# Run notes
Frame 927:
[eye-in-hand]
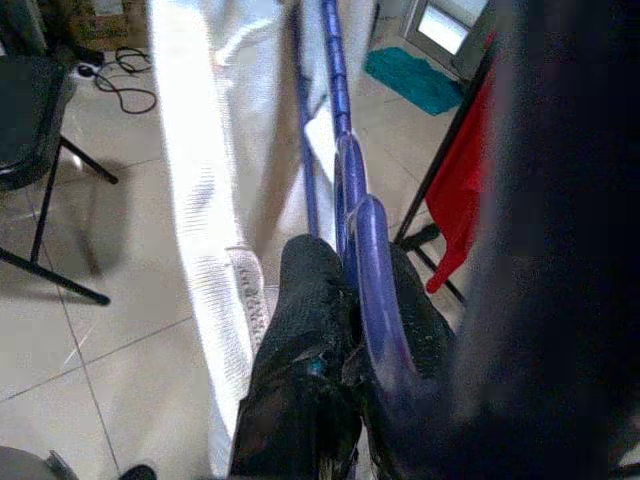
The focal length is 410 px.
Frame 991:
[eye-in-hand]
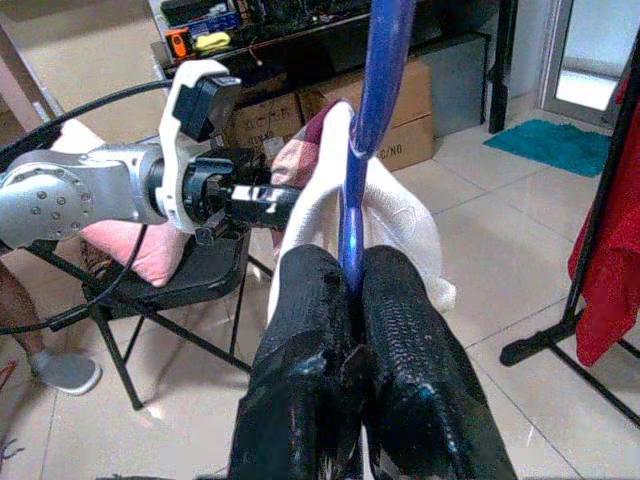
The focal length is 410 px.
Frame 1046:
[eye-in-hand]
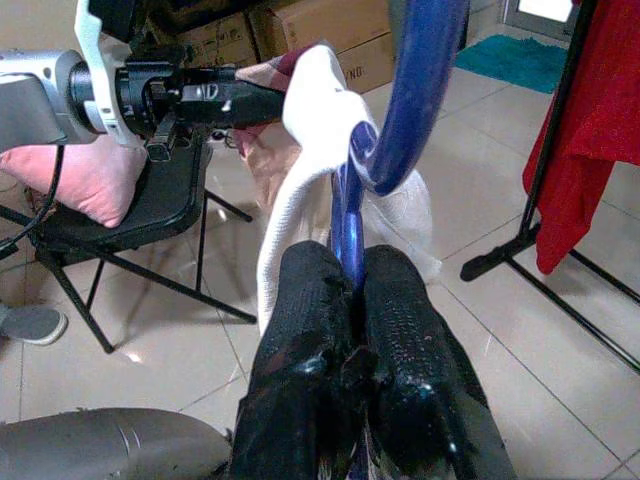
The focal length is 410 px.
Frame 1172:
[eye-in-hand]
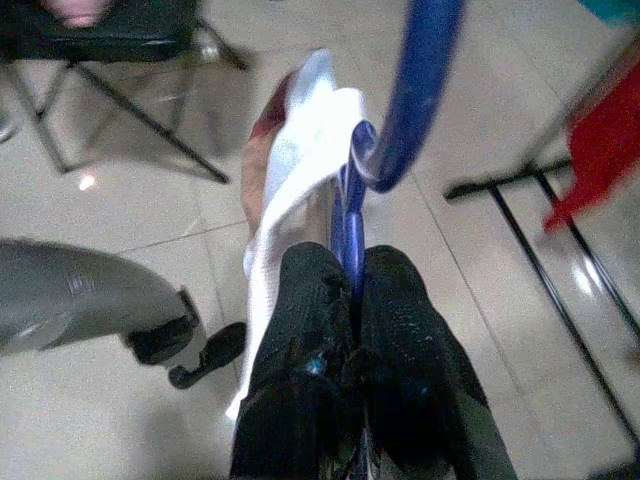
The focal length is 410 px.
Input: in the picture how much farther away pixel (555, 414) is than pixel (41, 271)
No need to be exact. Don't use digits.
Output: Forty-six centimetres.
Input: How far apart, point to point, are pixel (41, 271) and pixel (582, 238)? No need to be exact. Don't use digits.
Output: One hundred four centimetres.
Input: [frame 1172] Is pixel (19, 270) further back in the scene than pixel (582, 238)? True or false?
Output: False.
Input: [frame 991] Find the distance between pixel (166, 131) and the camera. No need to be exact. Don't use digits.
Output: Twenty-seven centimetres.
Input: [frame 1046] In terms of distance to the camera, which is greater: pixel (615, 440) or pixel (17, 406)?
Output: Pixel (17, 406).
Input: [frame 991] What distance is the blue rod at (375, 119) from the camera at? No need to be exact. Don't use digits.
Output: Seven centimetres.
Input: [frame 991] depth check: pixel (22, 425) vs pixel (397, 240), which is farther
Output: Pixel (22, 425).
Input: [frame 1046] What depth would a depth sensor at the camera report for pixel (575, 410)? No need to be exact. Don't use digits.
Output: Seventy-eight centimetres.
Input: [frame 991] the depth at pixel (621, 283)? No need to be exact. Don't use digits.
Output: Seventy centimetres.
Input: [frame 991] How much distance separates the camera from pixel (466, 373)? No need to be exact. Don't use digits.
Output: Six centimetres.
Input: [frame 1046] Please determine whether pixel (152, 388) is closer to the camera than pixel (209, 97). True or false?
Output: False.
